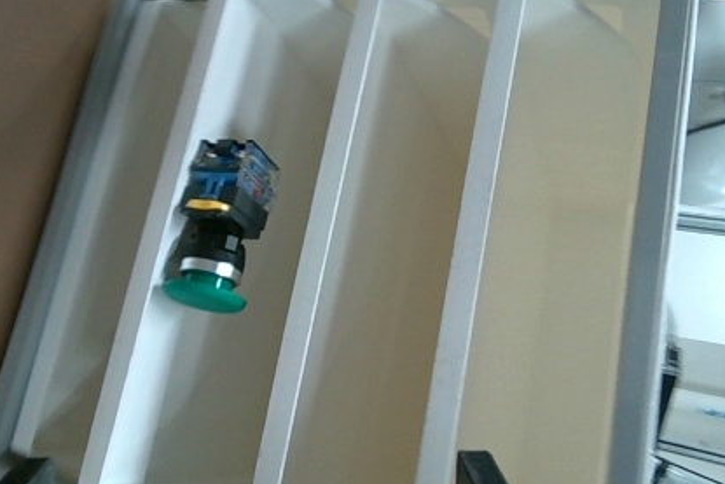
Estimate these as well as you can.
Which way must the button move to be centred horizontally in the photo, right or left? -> right
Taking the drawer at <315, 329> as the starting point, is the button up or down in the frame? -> up
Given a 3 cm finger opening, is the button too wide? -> yes
